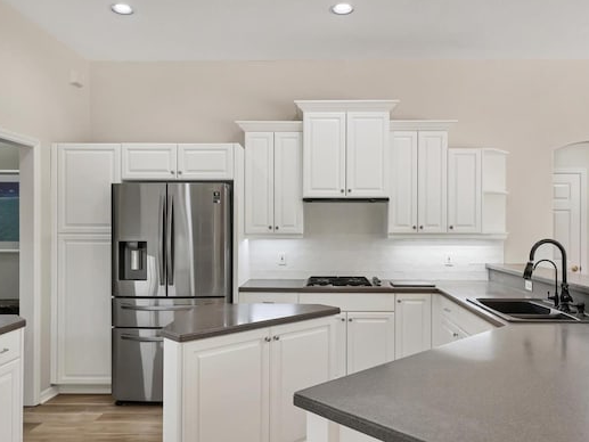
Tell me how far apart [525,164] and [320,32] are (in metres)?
2.31

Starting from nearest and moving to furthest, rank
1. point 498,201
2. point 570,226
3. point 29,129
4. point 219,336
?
point 219,336 < point 29,129 < point 498,201 < point 570,226

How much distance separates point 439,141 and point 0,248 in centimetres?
402

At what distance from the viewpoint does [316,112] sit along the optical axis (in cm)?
387

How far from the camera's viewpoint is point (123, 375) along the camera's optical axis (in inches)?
138

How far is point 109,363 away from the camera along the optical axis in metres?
3.70

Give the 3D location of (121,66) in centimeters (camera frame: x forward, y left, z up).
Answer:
(442, 167, 149)

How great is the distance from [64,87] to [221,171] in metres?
1.63

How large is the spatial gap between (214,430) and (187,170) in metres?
2.23

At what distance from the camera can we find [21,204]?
3.56 meters

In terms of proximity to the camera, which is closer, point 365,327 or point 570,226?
point 365,327

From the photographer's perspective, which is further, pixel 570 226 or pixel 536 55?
pixel 570 226

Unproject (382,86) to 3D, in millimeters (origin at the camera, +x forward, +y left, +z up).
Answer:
(4310, -853, 1305)

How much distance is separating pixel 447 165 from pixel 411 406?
320 cm

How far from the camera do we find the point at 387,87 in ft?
14.1

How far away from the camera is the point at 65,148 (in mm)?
3742

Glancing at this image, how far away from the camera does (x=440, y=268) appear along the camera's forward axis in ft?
13.8

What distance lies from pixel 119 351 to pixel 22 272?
967mm

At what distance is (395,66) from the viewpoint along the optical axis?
4300 mm

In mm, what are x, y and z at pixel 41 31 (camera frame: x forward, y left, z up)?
(3687, 2021, 1518)

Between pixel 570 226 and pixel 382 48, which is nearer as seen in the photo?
pixel 382 48

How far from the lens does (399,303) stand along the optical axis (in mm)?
3665

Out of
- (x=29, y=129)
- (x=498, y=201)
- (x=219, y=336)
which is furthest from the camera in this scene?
(x=498, y=201)
